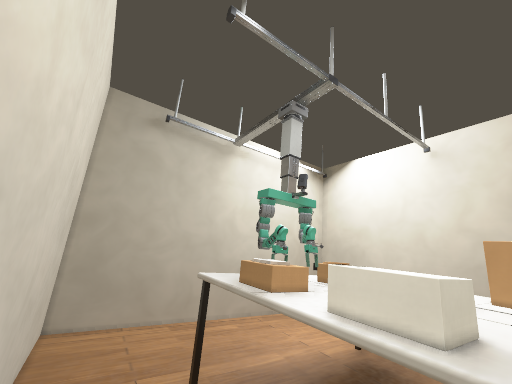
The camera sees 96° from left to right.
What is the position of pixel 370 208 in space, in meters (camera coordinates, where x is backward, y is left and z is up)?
(-3.654, -1.802, -0.260)

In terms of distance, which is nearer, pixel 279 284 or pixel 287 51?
pixel 279 284

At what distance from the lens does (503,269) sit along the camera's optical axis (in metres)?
1.358

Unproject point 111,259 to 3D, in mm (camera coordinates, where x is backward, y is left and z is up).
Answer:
(-2463, 1533, -716)

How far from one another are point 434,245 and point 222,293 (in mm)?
2747

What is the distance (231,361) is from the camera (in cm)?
193.2

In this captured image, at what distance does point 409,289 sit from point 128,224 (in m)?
2.692

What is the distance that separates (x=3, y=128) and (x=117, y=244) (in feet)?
7.444

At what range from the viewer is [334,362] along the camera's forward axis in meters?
2.089

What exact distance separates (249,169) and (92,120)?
2112mm

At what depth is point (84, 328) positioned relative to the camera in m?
2.258

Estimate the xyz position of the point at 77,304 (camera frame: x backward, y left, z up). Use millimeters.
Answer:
(-2256, 1735, -1093)

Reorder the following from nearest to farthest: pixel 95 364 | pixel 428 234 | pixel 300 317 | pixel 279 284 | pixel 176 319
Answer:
pixel 300 317 < pixel 279 284 < pixel 95 364 < pixel 176 319 < pixel 428 234

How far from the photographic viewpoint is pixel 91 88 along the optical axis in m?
1.574

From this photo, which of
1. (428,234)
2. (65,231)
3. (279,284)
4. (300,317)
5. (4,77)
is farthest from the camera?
(428,234)

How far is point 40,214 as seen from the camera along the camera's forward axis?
3.545 ft

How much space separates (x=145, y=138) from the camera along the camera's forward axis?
2838 millimetres

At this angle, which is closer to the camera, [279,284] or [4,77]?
[4,77]

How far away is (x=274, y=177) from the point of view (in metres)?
3.898

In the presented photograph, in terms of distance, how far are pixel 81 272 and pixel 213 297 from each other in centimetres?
149.0

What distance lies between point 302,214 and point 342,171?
2339mm

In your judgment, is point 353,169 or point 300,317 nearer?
point 300,317

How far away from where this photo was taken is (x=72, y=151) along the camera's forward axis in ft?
4.801
